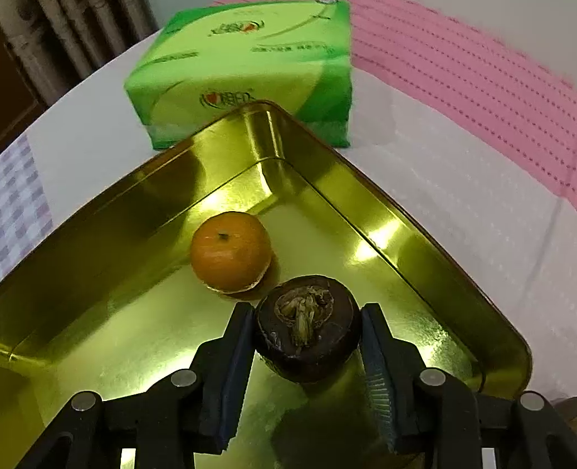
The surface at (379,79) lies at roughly 0.234 m from the camera.
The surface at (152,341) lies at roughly 0.162 m from the camera.
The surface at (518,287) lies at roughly 0.150 m from the camera.
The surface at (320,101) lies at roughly 0.166 m from the camera.
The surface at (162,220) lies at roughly 0.182 m from the camera.
